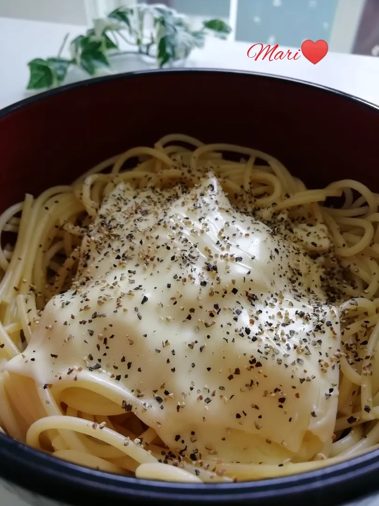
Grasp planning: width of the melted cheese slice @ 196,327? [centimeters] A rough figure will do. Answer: Looks like 8 cm.
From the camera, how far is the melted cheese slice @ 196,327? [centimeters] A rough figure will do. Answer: Depth: 20 cm.
